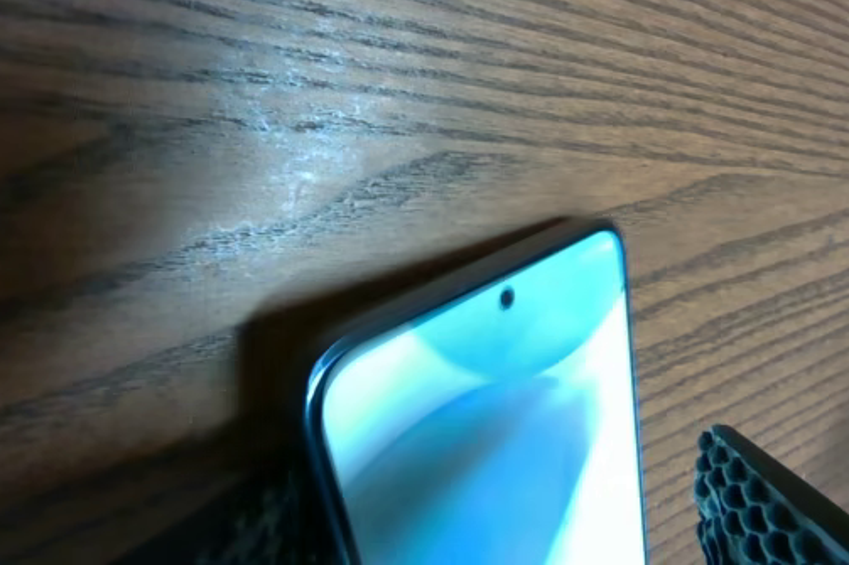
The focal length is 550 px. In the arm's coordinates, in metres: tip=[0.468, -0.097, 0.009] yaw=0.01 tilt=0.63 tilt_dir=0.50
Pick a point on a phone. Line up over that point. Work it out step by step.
Phone: pixel (473, 430)
Where the gripper would land: (497, 453)
Error right in the image ≈ -0.005 m
Error up in the image ≈ 0.005 m
Image right, in the arm's axes = (cos(yaw), sin(yaw)) = (cos(0.01), sin(0.01)) = (1.000, 0.010)
Image up, in the arm's axes = (-sin(yaw), cos(yaw)) = (-0.010, 1.000)
Move = error right × image right + error up × image up = -0.005 × (1.000, 0.010) + 0.005 × (-0.010, 1.000) = (-0.005, 0.005) m
Goal = tip + move = (0.468, -0.097) + (-0.005, 0.005) = (0.463, -0.092) m
Length of the move = √((-0.005)² + 0.005²) = 0.007 m
Lined up to begin with (within 0.02 m)? 0.007 < 0.02, so yes
